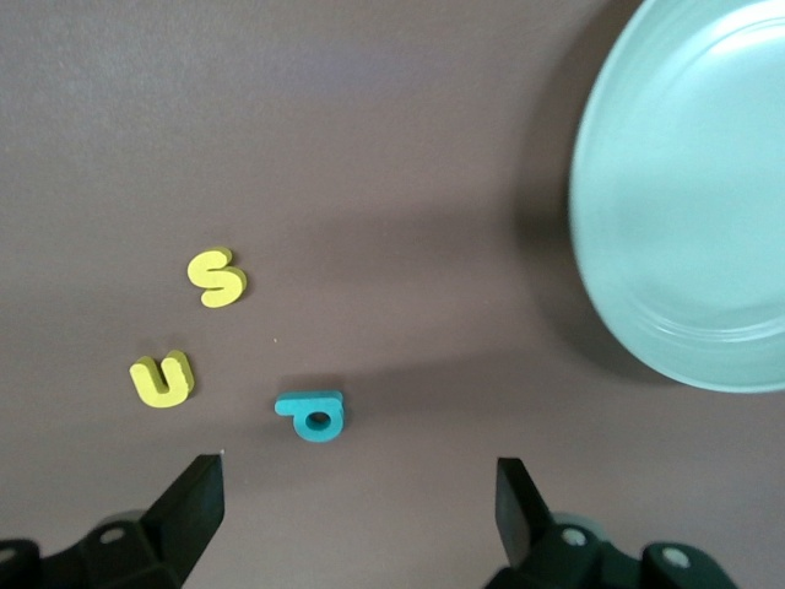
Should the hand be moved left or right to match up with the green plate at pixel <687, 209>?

right

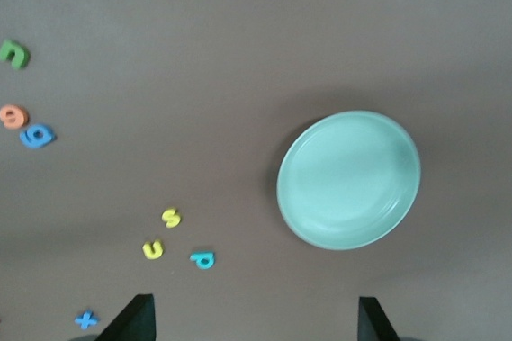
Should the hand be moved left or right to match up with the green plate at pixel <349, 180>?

right

